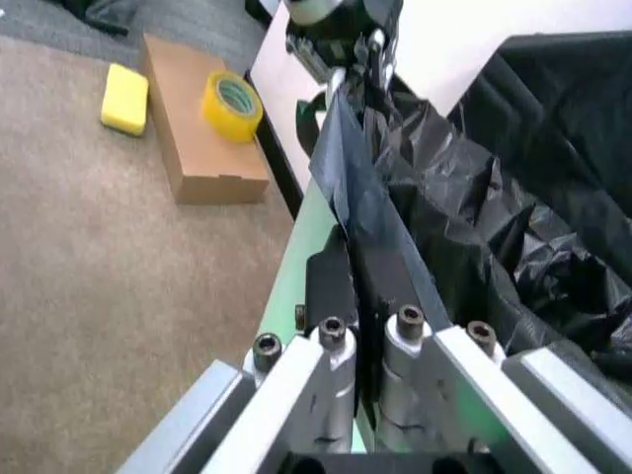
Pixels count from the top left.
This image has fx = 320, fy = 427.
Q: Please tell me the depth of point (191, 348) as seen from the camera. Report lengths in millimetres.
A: 461 mm
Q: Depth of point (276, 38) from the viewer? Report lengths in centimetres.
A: 77.5 cm
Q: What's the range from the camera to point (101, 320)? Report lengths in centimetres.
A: 40.7 cm
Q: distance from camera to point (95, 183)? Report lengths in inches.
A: 19.5 in
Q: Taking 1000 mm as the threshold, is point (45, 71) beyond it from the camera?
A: no
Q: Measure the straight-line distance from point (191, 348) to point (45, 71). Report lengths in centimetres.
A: 43.7 cm
